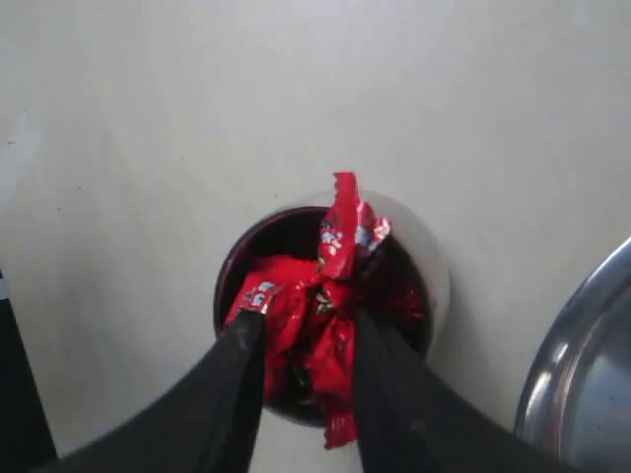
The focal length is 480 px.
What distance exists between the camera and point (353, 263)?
0.399 ft

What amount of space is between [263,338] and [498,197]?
0.128 m

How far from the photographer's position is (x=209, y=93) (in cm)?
23.2

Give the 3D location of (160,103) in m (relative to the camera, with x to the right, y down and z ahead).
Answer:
(-0.076, -0.055, 0.240)

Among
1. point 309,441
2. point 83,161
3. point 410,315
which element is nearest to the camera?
point 410,315

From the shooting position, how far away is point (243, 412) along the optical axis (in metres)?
0.088

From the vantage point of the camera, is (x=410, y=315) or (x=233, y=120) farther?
(x=233, y=120)

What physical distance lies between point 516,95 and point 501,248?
0.062 metres

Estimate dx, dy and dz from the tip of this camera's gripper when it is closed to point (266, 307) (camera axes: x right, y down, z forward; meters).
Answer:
(-0.013, -0.006, 0.015)

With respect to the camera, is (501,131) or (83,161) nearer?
(501,131)

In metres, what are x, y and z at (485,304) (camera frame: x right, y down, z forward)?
(0.070, 0.036, 0.201)

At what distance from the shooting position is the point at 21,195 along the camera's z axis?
10.53 inches

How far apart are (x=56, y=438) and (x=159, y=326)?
9.4cm

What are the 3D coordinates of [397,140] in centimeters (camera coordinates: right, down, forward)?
(3.6, -3.2, 20.8)

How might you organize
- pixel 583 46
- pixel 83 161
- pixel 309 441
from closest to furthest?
1. pixel 583 46
2. pixel 309 441
3. pixel 83 161

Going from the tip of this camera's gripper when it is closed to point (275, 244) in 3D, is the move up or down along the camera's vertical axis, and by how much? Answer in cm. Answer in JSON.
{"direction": "up", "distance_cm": 2.3}

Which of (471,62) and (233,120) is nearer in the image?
(471,62)

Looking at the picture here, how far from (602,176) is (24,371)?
0.303 meters

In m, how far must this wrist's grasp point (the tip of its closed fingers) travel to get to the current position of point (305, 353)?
0.013

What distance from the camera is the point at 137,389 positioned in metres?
0.252

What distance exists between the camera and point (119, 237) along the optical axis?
25.1cm

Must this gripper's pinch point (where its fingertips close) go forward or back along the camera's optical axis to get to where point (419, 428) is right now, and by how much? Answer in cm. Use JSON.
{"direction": "back", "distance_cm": 5.0}

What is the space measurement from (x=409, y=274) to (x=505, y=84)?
0.340ft

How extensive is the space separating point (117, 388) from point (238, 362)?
0.199 meters

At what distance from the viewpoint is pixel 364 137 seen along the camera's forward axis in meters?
0.212

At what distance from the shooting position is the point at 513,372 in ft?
0.656

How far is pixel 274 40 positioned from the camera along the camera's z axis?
0.726 ft
